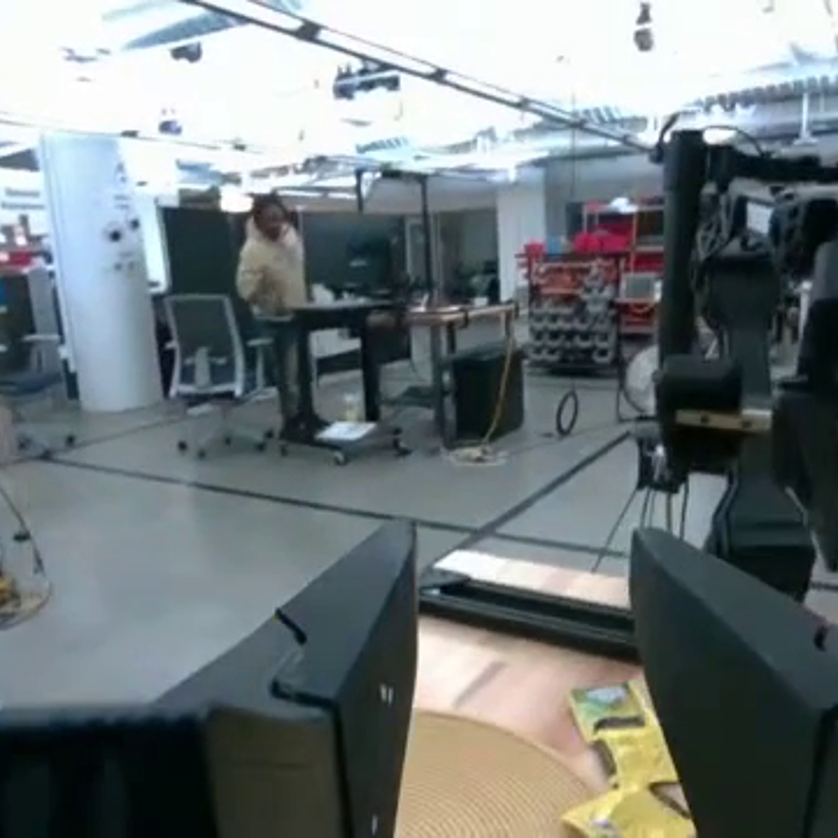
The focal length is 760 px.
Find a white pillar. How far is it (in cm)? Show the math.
Position in the image: (96, 266)
Endpoints: (82, 134), (120, 410)
Span in pixels = √((120 - 82)² + (410 - 134)²) = 279 px
Physical span ≈ 212.9 cm
Distance from the camera = focal length · physical span / span in pixels = 760 · 212.9 / 279 = 579.9 cm
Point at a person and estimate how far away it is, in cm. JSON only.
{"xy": [273, 266], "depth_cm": 460.5}
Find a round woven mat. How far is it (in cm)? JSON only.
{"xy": [471, 790], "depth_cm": 55.9}
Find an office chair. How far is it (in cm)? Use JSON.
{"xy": [208, 361], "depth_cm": 506.4}
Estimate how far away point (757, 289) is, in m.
0.69
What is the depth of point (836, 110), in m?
5.60
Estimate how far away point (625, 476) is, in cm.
415.1
